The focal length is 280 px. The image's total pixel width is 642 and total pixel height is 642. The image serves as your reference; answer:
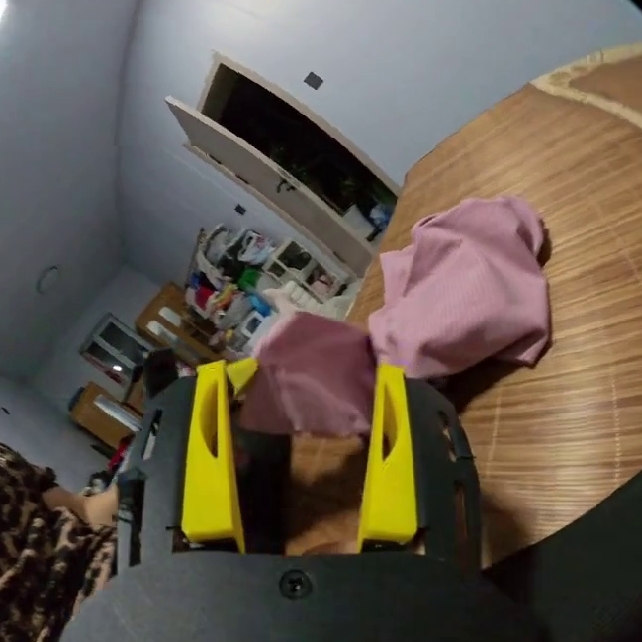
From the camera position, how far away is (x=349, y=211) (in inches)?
143.75

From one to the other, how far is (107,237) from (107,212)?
67.9 cm

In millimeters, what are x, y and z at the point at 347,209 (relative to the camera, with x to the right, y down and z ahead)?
(375, -1535, 3699)

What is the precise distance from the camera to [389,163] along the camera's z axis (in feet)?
6.785

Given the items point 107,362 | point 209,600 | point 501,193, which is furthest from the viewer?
point 107,362

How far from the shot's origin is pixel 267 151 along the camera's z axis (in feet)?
10.062

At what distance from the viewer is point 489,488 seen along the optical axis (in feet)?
0.713

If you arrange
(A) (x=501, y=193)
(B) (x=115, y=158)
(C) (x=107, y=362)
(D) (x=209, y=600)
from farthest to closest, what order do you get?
(C) (x=107, y=362), (B) (x=115, y=158), (A) (x=501, y=193), (D) (x=209, y=600)

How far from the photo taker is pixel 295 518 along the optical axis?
39.0 centimetres

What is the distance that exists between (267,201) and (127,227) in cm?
324.4

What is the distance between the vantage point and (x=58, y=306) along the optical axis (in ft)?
12.137

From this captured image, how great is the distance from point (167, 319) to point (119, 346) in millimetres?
1272

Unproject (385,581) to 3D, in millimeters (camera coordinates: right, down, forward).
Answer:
(14, 49, 37)

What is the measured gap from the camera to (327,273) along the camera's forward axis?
3.214 metres

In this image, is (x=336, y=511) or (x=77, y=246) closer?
(x=336, y=511)

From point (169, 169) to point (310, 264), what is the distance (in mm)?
2178

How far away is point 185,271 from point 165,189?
1.732 meters

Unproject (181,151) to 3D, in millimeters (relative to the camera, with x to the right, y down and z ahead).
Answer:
(-1526, -2023, 2679)

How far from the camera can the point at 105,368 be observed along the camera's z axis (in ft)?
14.700

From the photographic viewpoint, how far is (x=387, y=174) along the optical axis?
214.8 cm

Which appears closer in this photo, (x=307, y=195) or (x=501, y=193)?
(x=501, y=193)

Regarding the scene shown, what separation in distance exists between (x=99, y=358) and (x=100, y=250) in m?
2.162
